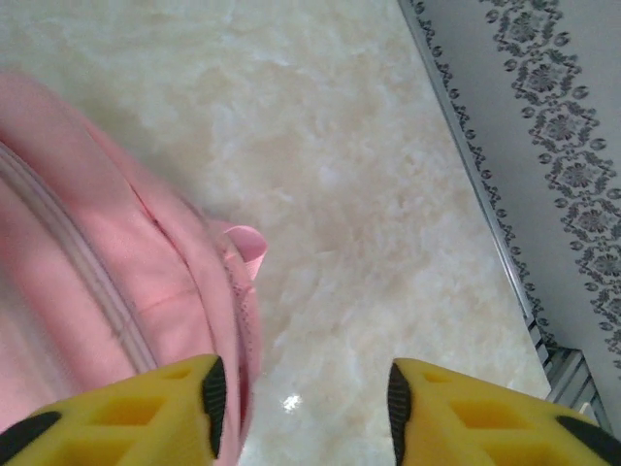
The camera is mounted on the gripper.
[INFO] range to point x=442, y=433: 0.062 m
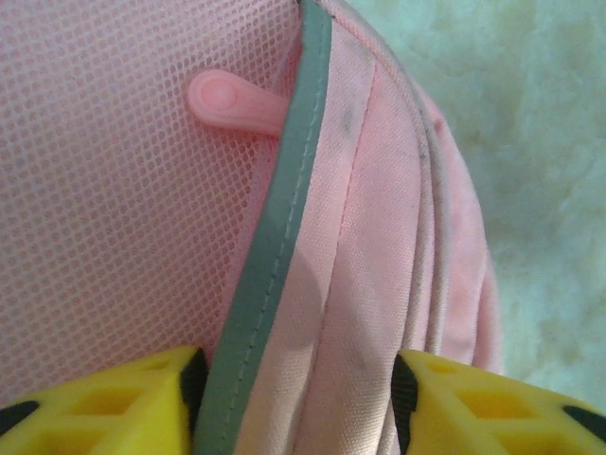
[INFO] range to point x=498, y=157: 0.292 m
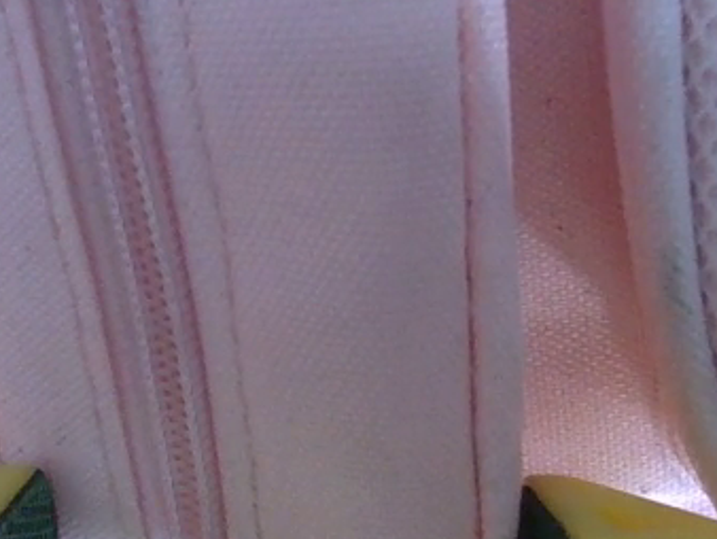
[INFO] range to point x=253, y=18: 0.077 m
